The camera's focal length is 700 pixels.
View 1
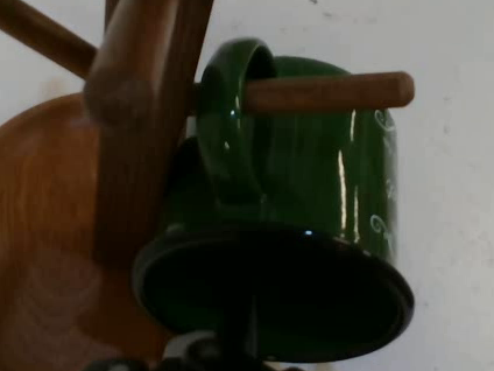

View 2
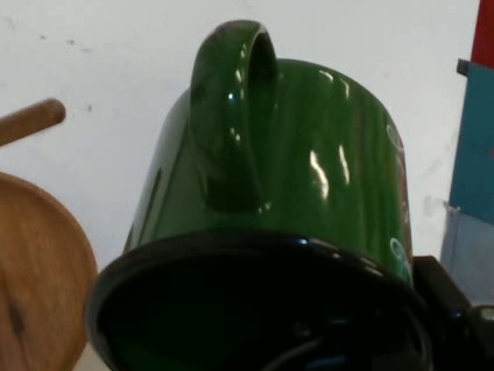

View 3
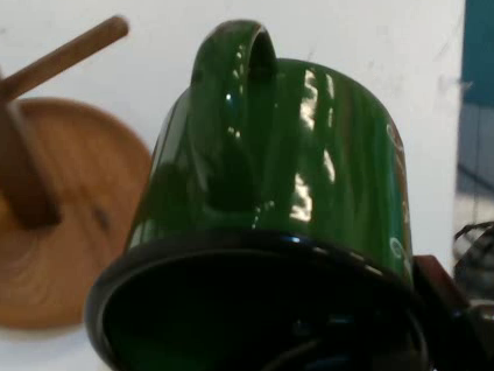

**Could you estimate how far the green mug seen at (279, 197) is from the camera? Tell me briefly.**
I'd estimate 14.2 cm.

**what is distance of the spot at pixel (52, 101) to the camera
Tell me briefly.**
It's about 46.5 cm away.

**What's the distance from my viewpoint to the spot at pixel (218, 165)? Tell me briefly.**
It's about 13.4 cm away.

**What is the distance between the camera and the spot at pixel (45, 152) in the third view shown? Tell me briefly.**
It's roughly 45.5 cm from the lens.

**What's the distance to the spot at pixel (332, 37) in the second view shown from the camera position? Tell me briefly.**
The camera is 51.5 cm from the spot at pixel (332, 37) in the second view shown.

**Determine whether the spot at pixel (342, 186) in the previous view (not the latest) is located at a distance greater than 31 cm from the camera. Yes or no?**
No

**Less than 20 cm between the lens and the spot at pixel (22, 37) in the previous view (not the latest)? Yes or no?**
No

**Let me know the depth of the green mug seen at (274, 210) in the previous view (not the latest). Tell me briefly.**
It's 14.0 cm away.

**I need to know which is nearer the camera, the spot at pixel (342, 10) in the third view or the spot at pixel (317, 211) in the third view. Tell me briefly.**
That would be the spot at pixel (317, 211) in the third view.

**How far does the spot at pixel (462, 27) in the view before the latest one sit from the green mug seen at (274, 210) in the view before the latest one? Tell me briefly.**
About 44.7 cm.

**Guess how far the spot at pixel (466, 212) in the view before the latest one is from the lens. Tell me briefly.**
Depth: 132.7 cm.

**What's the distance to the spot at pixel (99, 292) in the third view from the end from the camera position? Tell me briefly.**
Around 31.5 cm.

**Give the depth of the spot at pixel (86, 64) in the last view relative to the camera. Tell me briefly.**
About 49.2 cm.

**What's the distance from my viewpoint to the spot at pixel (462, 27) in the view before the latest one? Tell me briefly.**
53.8 cm from the camera.

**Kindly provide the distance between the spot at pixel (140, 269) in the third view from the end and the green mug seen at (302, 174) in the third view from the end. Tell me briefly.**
It comes to 5.9 cm.

